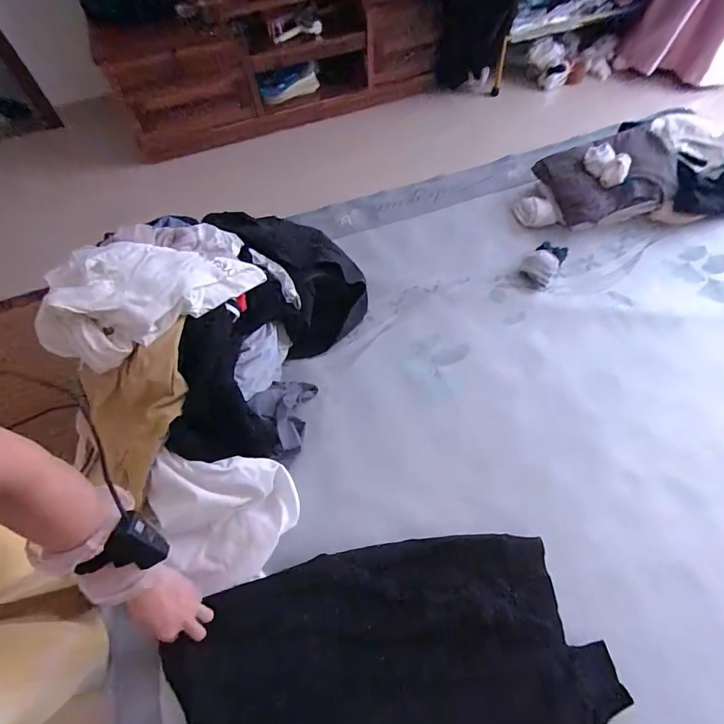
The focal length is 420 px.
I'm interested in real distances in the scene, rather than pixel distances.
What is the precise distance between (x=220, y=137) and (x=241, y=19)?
0.434 metres

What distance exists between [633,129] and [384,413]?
3.153ft

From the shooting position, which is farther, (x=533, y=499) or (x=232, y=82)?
(x=232, y=82)

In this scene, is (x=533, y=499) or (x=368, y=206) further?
(x=368, y=206)

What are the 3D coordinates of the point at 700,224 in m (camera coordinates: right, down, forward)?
(0.836, -0.339, 1.033)

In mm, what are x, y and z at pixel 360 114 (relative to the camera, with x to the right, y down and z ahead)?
(-5, -1134, 1917)

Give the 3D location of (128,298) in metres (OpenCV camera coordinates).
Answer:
(-0.372, -0.101, 0.666)

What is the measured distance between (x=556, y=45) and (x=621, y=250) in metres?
1.498

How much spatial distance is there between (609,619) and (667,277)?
2.483 ft

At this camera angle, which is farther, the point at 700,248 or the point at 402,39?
the point at 402,39

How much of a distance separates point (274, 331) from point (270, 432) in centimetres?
19.6

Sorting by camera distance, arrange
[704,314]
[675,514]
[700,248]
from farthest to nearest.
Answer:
[700,248]
[704,314]
[675,514]

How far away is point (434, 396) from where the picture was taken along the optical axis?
85.9 centimetres

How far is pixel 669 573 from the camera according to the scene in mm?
690

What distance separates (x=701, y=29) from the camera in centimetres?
180.9

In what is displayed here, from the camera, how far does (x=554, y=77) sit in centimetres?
201.7

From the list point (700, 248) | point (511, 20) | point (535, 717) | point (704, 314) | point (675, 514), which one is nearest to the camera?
point (535, 717)

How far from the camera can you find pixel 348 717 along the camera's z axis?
2.041 feet

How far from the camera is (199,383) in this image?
729mm

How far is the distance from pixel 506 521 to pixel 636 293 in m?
0.630

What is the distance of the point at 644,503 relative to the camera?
0.732 meters

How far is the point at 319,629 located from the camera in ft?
2.201

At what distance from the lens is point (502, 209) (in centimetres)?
107.9
